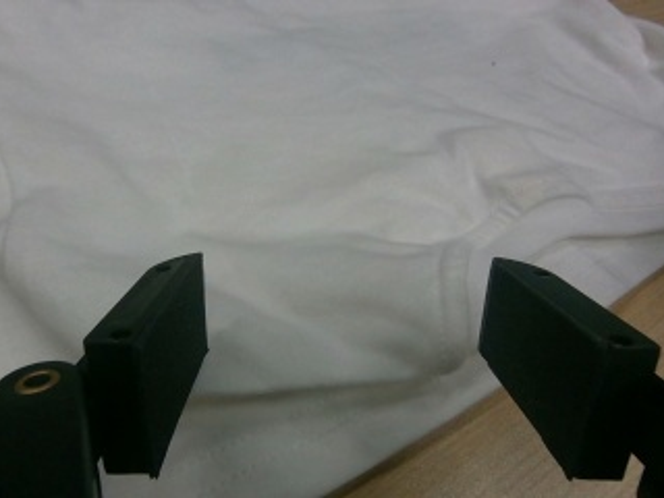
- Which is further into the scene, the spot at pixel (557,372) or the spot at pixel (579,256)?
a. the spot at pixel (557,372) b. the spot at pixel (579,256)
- b
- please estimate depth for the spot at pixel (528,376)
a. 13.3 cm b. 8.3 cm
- b
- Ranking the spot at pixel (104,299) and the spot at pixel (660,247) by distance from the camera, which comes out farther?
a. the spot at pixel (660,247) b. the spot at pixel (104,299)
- a
